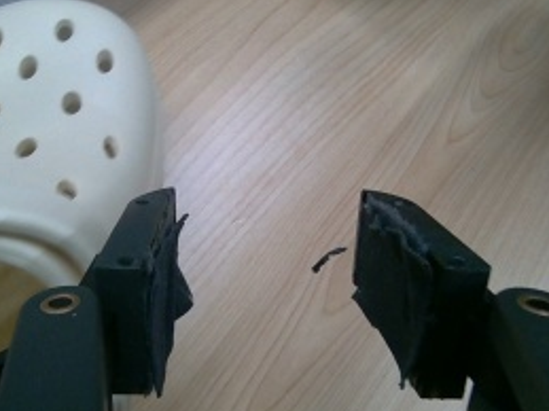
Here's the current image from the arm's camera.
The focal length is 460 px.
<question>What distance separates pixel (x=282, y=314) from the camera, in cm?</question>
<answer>Approximately 20.4 centimetres.</answer>
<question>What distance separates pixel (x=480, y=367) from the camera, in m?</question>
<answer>Estimated at 0.079 metres.</answer>
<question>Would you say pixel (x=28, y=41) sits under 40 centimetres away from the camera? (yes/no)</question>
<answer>Yes.</answer>
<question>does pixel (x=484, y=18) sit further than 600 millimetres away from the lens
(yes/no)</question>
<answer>No.</answer>
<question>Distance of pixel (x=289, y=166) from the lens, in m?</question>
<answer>Somewhere near 0.237 metres.</answer>
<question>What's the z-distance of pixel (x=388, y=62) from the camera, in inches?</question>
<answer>Pixel (x=388, y=62) sits about 11.2 inches away.</answer>
